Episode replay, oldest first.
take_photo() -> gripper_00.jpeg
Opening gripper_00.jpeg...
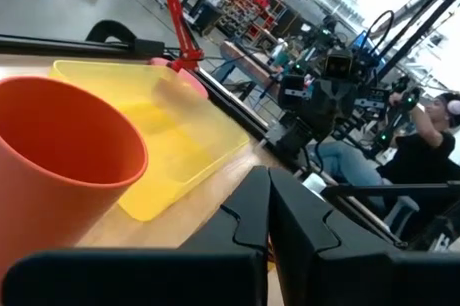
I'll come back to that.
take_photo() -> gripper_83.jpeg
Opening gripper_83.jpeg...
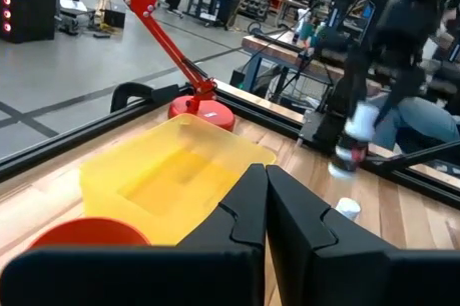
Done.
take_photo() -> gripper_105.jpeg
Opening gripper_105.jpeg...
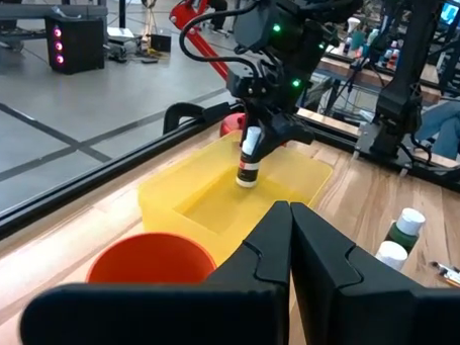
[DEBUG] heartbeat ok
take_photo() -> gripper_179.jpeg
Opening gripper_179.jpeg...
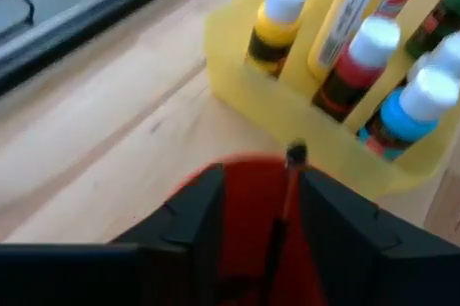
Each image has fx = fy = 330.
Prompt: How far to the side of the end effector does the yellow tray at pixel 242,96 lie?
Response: Left by 0.004 m

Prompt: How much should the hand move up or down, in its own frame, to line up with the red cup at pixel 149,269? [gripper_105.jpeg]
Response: Down by 0.114 m

